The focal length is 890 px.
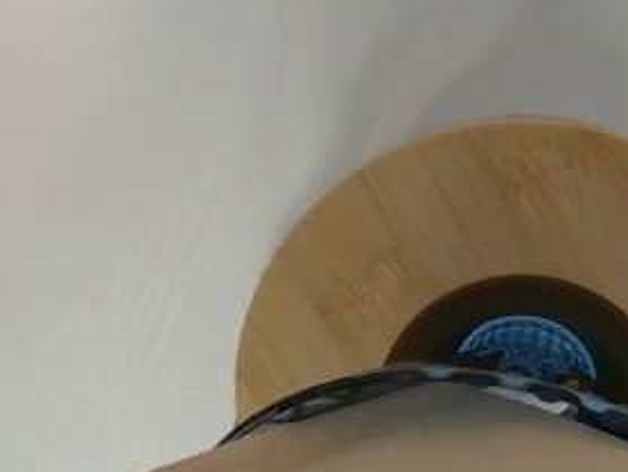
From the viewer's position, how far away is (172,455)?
323 mm

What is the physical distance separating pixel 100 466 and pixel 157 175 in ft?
0.359

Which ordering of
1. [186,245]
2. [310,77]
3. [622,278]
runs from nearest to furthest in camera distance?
[622,278] → [310,77] → [186,245]

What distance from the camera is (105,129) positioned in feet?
0.991

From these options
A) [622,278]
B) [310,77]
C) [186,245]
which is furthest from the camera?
[186,245]

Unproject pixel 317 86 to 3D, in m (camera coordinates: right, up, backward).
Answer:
(0.002, 0.046, -0.285)

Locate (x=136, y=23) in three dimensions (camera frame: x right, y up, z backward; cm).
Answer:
(-5.3, 6.4, -29.2)

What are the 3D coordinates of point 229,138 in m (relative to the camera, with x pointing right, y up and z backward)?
(-0.026, 0.030, -0.294)

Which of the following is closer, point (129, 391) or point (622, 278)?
point (622, 278)

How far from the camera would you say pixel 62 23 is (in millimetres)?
297

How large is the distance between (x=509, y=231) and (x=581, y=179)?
1.8cm

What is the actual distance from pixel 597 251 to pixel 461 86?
11.6 cm

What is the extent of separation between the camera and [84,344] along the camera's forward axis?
12.61 inches

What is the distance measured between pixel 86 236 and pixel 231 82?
0.236 feet

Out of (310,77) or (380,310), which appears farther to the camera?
(310,77)

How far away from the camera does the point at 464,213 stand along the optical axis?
17.5 centimetres

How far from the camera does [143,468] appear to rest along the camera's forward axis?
0.327 metres

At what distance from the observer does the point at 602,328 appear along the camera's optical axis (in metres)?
0.173

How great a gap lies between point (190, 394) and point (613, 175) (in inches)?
7.56

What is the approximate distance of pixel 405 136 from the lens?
28.2cm

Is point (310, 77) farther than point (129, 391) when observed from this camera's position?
No

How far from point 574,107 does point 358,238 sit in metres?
0.121

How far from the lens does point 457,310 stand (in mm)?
179
